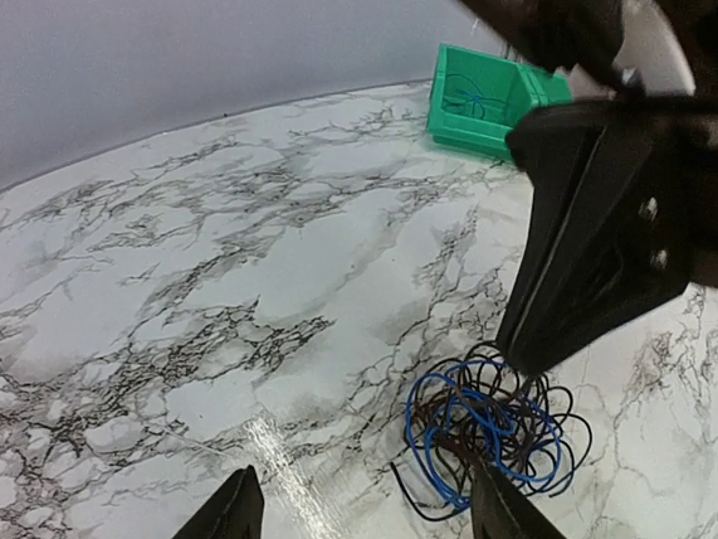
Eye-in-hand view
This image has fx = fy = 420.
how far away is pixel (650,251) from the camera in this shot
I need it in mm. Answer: 118 mm.
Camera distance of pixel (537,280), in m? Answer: 0.116 m.
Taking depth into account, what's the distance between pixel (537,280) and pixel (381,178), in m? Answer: 0.317 m.
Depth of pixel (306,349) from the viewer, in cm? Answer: 27.7 cm.
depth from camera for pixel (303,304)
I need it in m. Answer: 0.301 m.
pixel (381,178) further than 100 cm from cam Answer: No.
